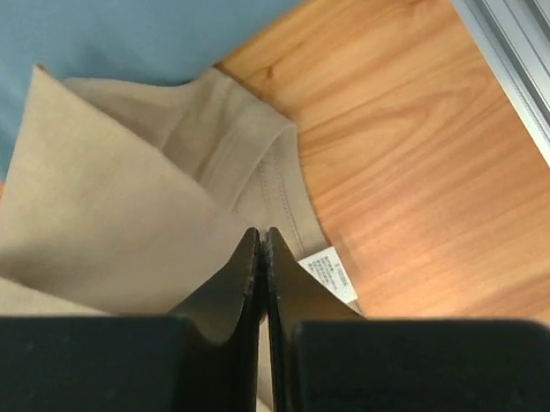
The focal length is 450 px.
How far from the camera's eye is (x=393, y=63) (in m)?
0.237

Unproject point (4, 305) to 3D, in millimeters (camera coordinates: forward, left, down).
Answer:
(194, 119, 44)

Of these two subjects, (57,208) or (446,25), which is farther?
(446,25)

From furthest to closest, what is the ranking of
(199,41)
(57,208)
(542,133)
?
(542,133)
(199,41)
(57,208)

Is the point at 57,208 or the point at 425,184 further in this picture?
the point at 425,184

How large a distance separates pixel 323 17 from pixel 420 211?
118 mm

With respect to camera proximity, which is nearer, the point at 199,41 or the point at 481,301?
the point at 199,41

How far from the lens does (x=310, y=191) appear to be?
24.8 cm

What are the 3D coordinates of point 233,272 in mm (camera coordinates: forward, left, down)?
(107, 10, 16)

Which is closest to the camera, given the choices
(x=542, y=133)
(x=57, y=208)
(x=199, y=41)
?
(x=57, y=208)

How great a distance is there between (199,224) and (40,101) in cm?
8.2

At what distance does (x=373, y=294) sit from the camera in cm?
25.0

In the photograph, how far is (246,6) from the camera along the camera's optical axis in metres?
0.211

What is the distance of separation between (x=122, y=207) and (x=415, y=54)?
169 mm

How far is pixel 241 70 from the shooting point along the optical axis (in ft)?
0.803

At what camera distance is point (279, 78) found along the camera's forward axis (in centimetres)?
24.3

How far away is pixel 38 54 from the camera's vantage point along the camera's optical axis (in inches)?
8.81

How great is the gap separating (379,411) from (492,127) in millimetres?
238

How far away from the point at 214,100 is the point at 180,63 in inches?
1.11

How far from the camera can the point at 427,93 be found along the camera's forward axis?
236 mm

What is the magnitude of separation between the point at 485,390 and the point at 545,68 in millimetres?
263

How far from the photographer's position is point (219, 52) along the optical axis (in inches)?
8.54

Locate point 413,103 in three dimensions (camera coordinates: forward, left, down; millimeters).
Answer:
(238, -75, -55)
